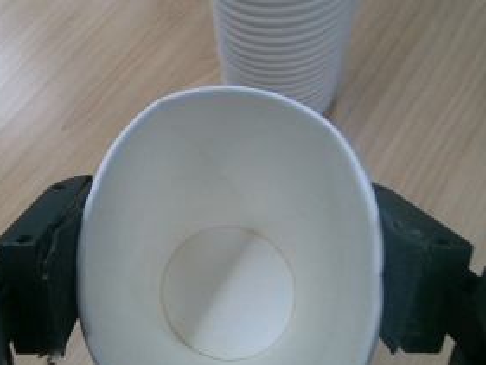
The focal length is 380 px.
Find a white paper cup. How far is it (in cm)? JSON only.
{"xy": [282, 37], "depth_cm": 17.5}
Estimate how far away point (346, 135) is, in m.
0.23
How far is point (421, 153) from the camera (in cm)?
21.4
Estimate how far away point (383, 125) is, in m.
0.23
